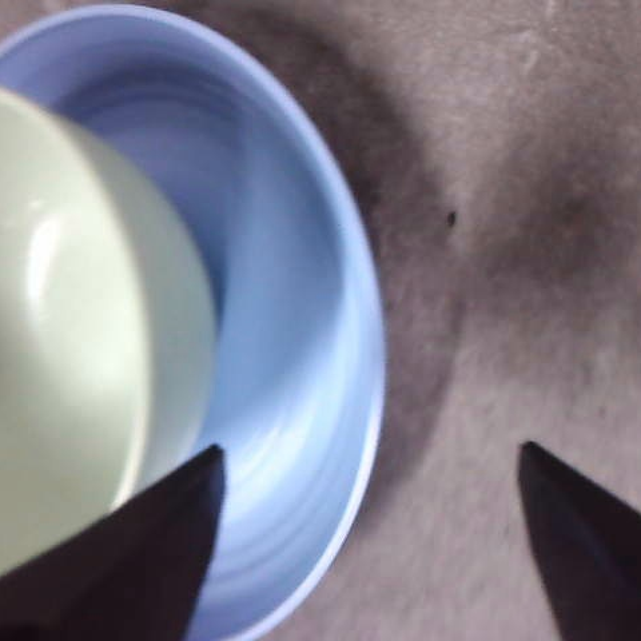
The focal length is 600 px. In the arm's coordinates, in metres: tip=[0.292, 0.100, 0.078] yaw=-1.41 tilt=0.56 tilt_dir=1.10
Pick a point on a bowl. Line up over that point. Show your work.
Bowl: pixel (40, 335)
Spot straight below the gripper: (457, 416)
Offset right in the image ≈ -0.154 m
Offset up in the image ≈ 0.017 m
Image right, in the arm's axes = (cos(yaw), sin(yaw)) = (cos(-1.41), sin(-1.41)) = (0.160, -0.987)
Image up, in the arm's axes = (-sin(yaw), cos(yaw)) = (0.987, 0.160)
Move = offset right · image right + offset up · image up = -0.154 · (0.160, -0.987) + 0.017 · (0.987, 0.160) = (-0.008, 0.155) m
New position = tip + move = (0.292, 0.100) + (-0.008, 0.155) = (0.284, 0.255) m
Length of the move = √((-0.008)² + 0.155²) = 0.155 m
Lined up to begin with (within 0.02 m)? 0.155 ≥ 0.02, so no
